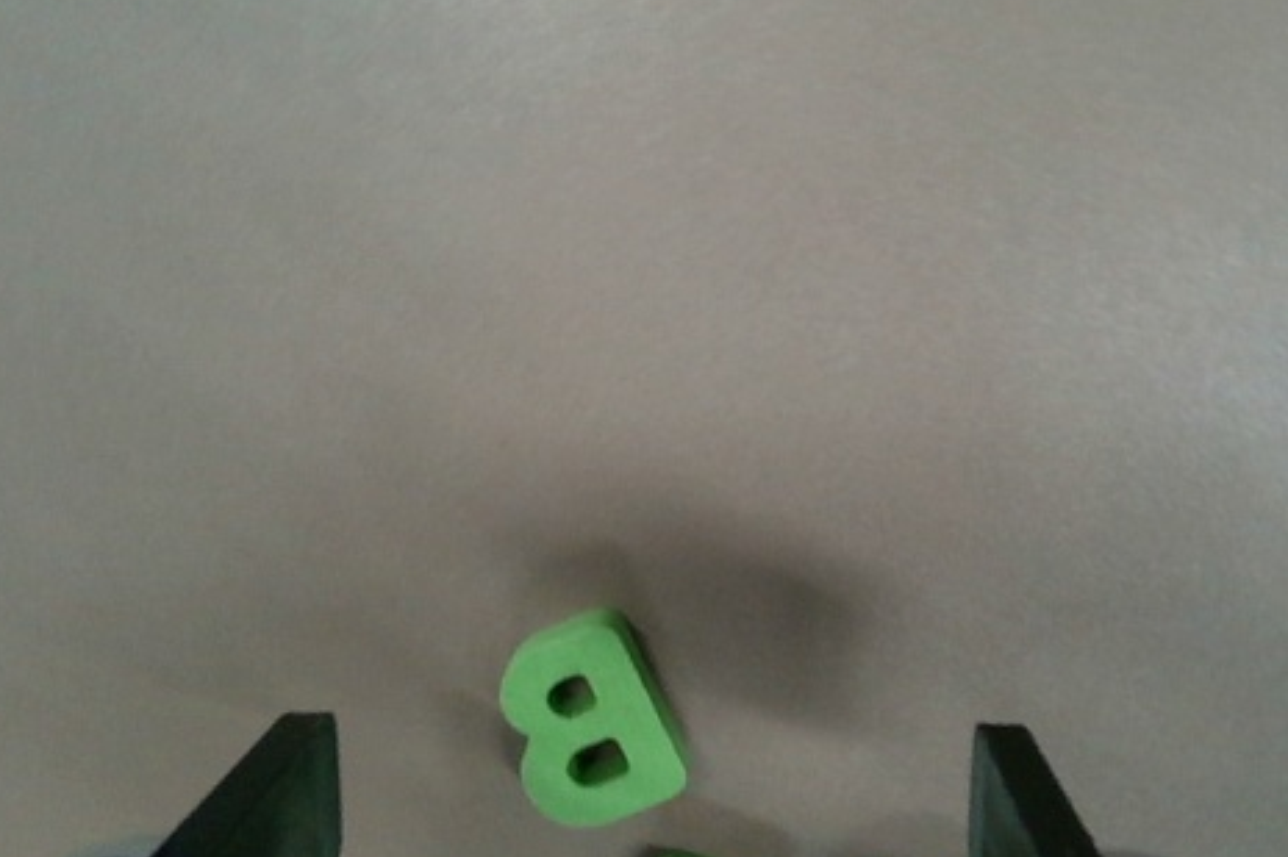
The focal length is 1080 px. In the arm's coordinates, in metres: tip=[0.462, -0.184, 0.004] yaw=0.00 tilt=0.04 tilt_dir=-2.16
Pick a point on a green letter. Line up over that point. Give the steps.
Green letter: pixel (584, 700)
Spot straight below the gripper: (660, 752)
Gap right in the picture ~ -0.013 m
Gap up in the picture ~ 0.007 m
Picture right, in the arm's axes = (cos(yaw), sin(yaw)) = (cos(0.00), sin(0.00)) = (1.000, 0.000)
Picture up, in the arm's axes = (-sin(yaw), cos(yaw)) = (0.000, 1.000)
Move = gap right * picture right + gap up * picture up = -0.013 * (1.000, 0.000) + 0.007 * (0.000, 1.000) = (-0.013, 0.007) m
Target = tip + move = (0.462, -0.184) + (-0.013, 0.007) = (0.449, -0.177) m
Length of the move = sqrt((-0.013)**2 + 0.007**2) = 0.015 m
Already lined up (within 0.02 m)? 0.015 < 0.02, so yes
